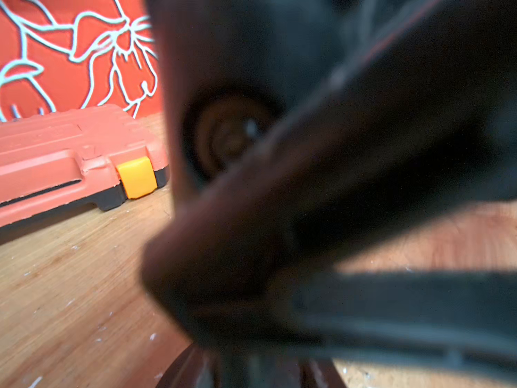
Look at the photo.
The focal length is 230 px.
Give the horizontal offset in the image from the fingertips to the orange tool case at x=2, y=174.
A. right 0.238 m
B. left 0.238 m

B

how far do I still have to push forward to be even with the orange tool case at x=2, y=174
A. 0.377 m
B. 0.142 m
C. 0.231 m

B

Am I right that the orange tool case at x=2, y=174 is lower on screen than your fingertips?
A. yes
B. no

B

